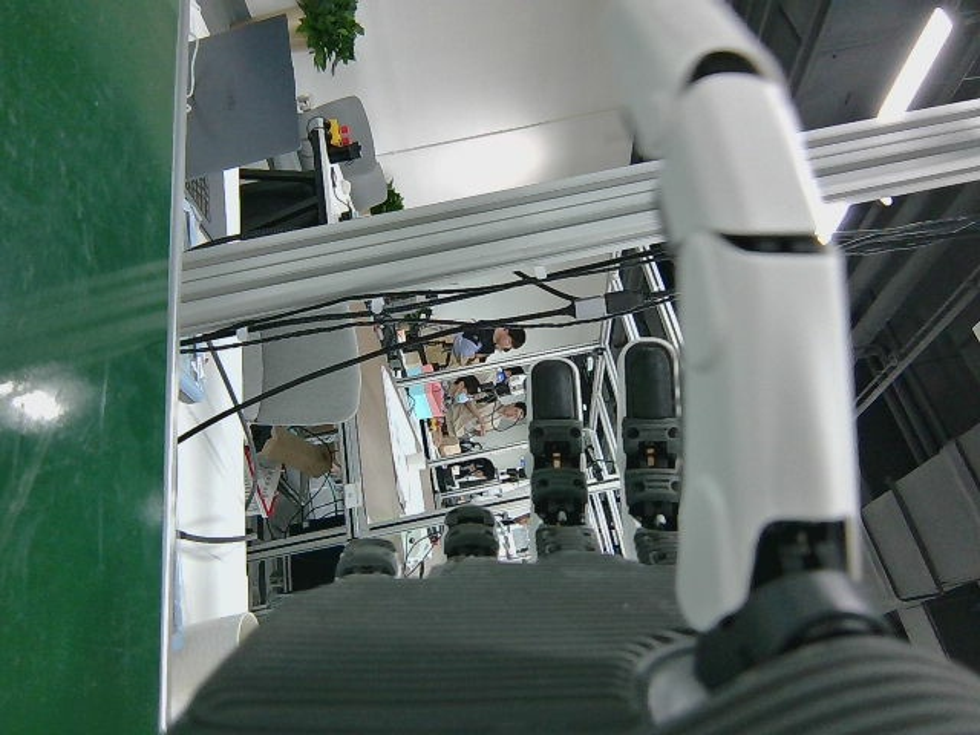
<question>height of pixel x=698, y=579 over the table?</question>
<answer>15.3 centimeters</answer>
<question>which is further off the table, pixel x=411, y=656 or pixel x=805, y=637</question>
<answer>pixel x=805, y=637</answer>
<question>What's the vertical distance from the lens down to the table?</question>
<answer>12.9 centimeters</answer>
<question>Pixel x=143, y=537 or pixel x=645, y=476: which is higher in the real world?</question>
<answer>pixel x=645, y=476</answer>
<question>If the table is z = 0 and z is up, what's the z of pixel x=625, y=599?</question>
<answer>14.8 centimeters</answer>
